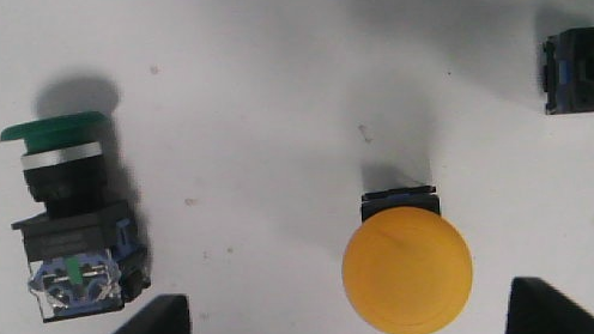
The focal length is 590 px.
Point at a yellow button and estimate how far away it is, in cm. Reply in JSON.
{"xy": [406, 269], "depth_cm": 16.9}
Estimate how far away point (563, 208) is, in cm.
24.5
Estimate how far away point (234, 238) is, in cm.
24.8
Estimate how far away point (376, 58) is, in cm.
24.6
